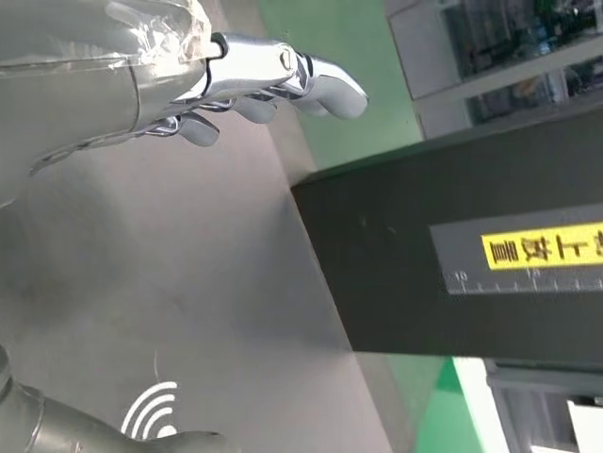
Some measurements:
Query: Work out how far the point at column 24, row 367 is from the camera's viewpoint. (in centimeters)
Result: Around 14.9 cm.
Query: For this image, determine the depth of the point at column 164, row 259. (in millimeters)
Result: It's about 210 mm away.
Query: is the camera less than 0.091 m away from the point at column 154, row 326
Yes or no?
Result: No
